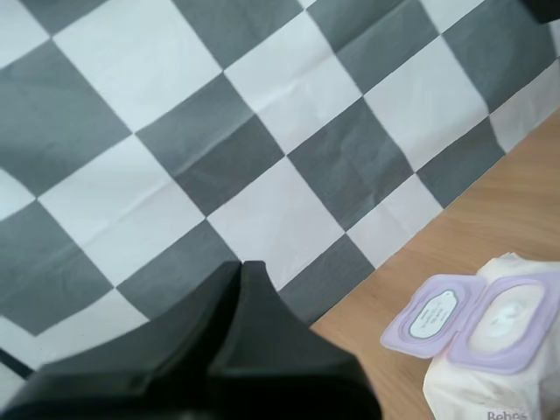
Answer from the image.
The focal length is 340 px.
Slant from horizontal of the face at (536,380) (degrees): 25
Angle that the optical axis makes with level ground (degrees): 17
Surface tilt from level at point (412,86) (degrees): 83
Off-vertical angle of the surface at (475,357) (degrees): 84
